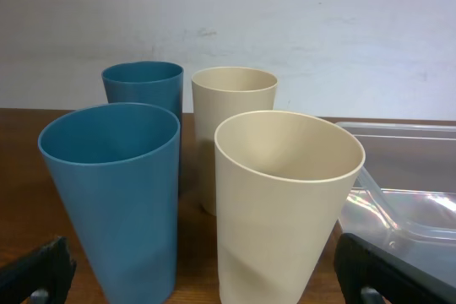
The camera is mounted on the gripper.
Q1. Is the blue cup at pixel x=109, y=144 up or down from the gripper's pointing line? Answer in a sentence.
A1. In the gripper frame, pointing straight at the blue cup at pixel x=109, y=144 requires the gripper to move down.

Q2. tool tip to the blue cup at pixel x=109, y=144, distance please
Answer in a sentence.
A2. The blue cup at pixel x=109, y=144 sits 16.2 cm from the gripper's fingertips.

